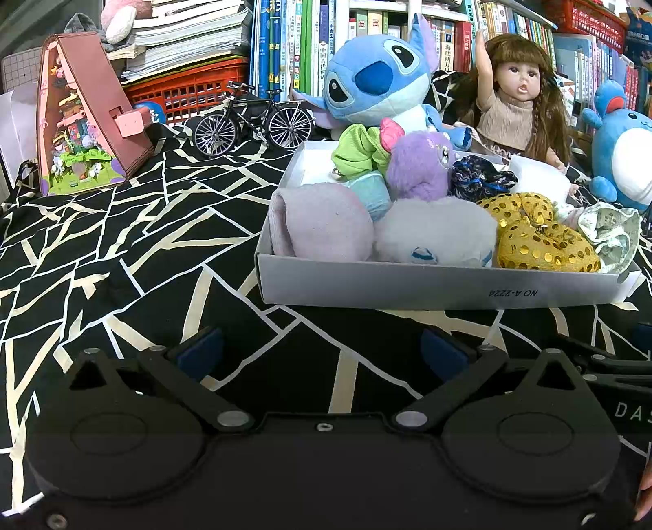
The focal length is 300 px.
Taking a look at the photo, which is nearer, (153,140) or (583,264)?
(583,264)

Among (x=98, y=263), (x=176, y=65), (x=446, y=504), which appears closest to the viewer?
(x=446, y=504)

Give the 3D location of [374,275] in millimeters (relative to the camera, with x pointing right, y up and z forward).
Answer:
(26, -9, 156)

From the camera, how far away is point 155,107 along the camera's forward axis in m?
0.40

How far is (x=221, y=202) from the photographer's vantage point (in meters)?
0.28

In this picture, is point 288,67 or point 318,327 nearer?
point 318,327

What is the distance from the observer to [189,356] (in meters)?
0.10

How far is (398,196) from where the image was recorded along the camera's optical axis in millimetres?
251

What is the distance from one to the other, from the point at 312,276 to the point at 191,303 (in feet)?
0.26

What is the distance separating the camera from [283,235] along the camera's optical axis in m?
0.18

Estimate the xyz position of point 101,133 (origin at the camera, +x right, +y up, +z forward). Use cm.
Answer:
(-29.2, 16.2, 29.5)

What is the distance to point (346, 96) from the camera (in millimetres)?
341

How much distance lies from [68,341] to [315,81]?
18.45 inches

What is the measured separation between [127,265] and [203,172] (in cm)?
18.6

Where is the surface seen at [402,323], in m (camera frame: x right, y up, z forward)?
(0.044, -0.037, 0.163)

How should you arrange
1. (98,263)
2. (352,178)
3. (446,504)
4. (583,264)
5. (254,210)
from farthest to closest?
1. (352,178)
2. (254,210)
3. (98,263)
4. (583,264)
5. (446,504)

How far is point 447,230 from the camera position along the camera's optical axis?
0.576 feet

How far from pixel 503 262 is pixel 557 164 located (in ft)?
1.00

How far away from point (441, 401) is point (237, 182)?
30.4cm

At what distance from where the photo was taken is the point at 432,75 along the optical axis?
1.316 ft

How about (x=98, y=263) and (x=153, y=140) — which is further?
(x=153, y=140)

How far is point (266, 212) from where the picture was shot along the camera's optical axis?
0.857 feet

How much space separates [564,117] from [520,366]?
0.44 m
